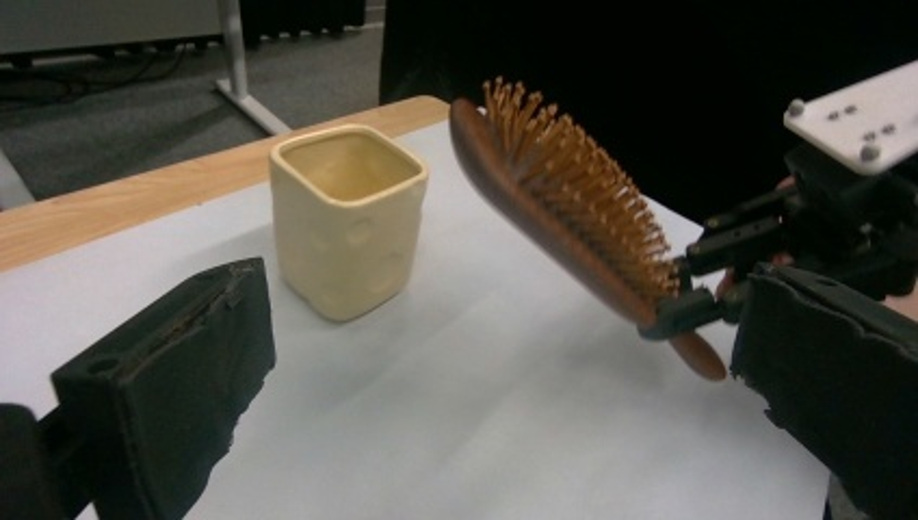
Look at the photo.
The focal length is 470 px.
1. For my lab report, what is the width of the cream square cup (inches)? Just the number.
3.8
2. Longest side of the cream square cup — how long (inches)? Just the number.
5.4
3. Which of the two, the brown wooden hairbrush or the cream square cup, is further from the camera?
cream square cup
